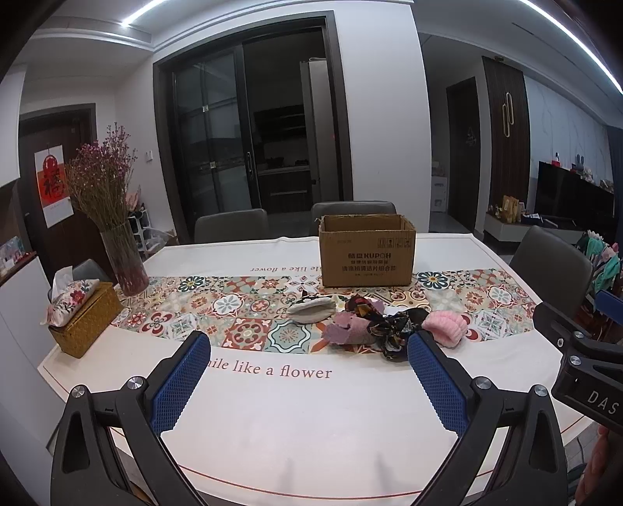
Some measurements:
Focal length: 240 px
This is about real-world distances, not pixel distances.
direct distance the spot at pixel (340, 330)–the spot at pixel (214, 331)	29 cm
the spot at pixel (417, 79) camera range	118 cm
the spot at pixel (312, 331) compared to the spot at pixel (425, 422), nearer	the spot at pixel (425, 422)
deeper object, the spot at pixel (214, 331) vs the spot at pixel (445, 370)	the spot at pixel (214, 331)
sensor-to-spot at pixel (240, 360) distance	43 cm
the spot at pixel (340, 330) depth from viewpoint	43 cm
